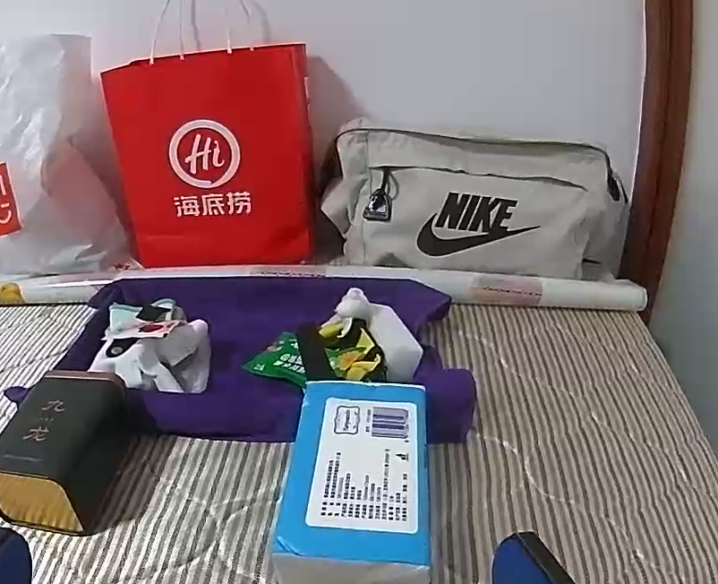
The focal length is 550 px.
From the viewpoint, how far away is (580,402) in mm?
485

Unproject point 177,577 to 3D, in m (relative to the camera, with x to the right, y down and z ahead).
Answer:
(-0.115, 0.185, 0.311)

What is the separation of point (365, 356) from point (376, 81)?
0.419m

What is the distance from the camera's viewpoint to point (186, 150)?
61.8cm

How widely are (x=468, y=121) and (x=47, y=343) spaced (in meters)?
0.607

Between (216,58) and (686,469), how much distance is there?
24.66 inches

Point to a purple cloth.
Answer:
(252, 395)

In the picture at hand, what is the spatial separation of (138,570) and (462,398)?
0.897 feet

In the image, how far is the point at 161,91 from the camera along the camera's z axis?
0.584m

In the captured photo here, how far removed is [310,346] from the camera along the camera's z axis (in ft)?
1.561

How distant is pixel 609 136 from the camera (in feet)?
2.405

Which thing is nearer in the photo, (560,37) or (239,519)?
(239,519)

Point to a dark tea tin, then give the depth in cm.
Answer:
(60,453), 32.2 cm

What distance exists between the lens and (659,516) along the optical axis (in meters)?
0.365

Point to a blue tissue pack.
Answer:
[355, 485]

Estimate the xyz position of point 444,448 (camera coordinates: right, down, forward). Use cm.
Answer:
(7.1, 12.3, 43.0)

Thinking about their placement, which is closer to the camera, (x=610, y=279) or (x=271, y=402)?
(x=271, y=402)

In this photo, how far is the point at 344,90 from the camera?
0.707m

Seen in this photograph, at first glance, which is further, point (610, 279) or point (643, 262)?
point (643, 262)

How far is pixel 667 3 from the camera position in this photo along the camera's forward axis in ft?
1.964
